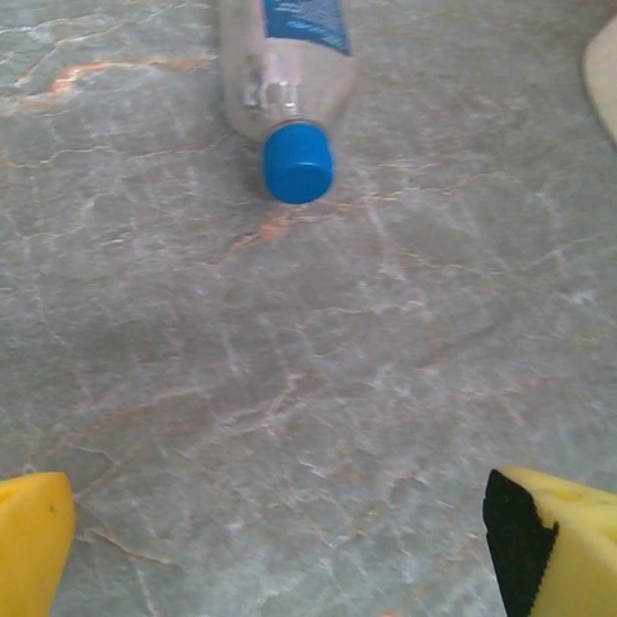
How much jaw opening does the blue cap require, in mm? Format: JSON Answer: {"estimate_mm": 30}
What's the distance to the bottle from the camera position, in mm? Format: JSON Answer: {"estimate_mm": 209}
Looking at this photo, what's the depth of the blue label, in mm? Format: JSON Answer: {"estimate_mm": 215}
